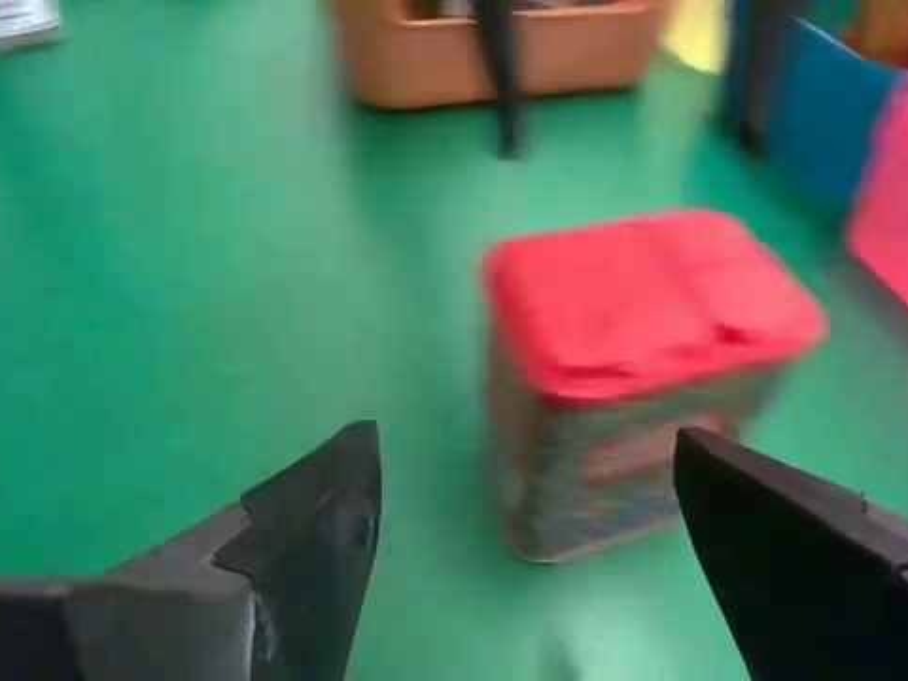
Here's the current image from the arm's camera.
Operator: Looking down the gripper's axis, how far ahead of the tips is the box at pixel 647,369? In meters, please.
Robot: ~0.011 meters
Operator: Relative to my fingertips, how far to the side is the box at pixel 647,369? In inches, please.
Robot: 0.8 inches right
